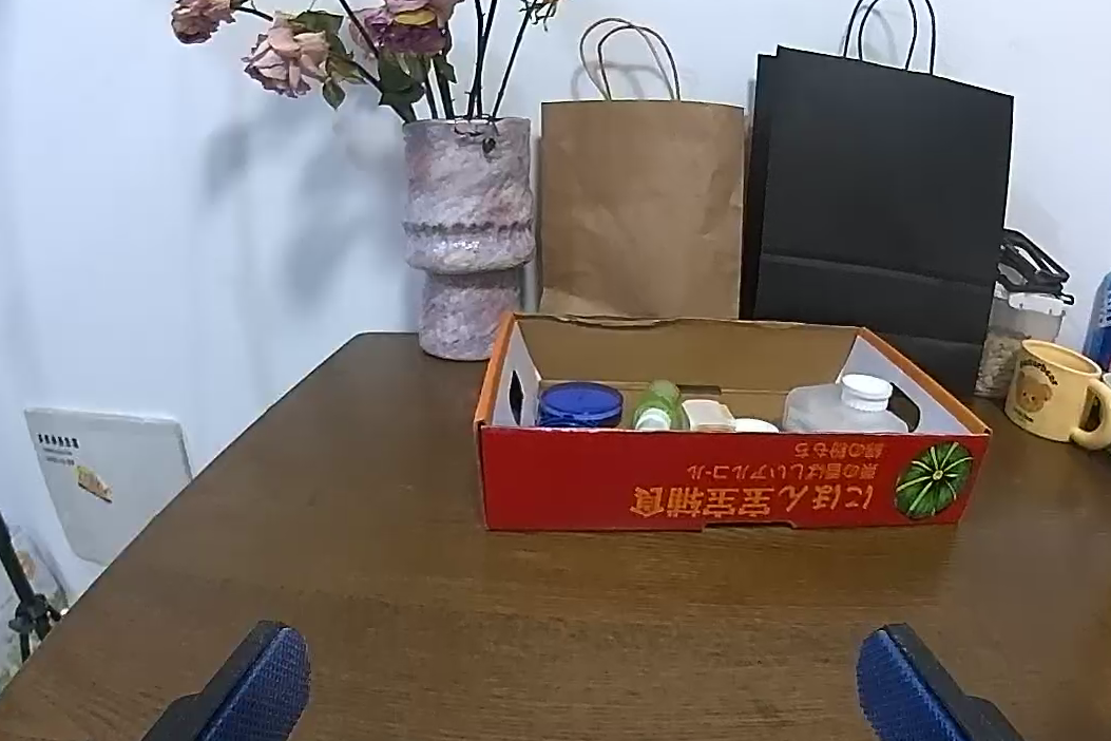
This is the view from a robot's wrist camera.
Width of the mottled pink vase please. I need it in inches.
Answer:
My estimate is 4.7 inches.
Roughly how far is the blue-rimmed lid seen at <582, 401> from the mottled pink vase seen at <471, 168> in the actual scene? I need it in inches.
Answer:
Around 9.2 inches, point to point.
